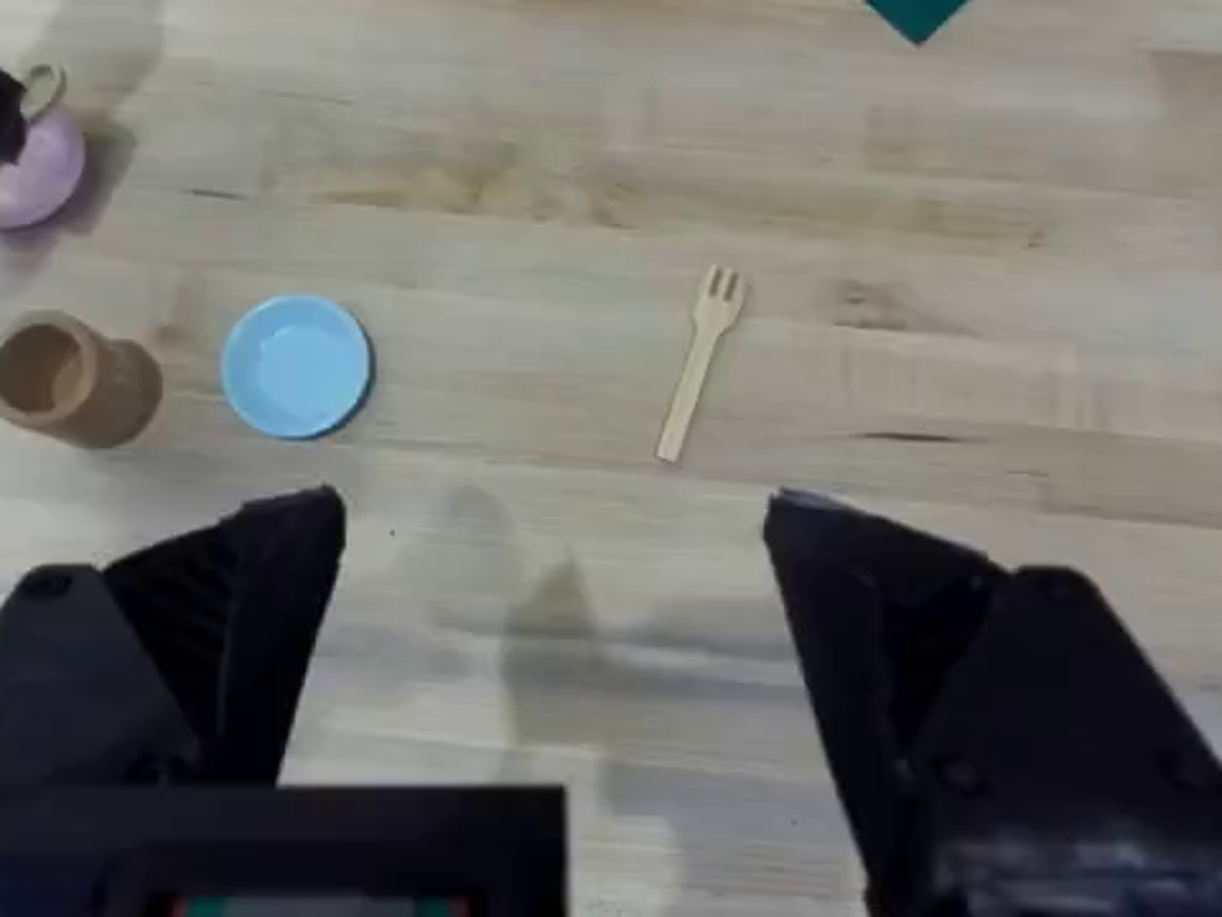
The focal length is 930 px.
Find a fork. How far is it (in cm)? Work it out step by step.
Pixel: (696, 362)
Edge pixels: (678, 460), (729, 268)
Span in the image = √((729 - 678)² + (460 - 268)²) = 199 px
True span ≈ 11.0 cm
Depth = focal length · true span / span in the image = 930 · 11.0 / 199 = 51.4 cm
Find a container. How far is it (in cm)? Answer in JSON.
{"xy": [67, 378], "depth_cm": 48.0}
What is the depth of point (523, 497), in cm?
48.8
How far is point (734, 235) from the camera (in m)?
0.512
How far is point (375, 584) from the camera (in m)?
0.482
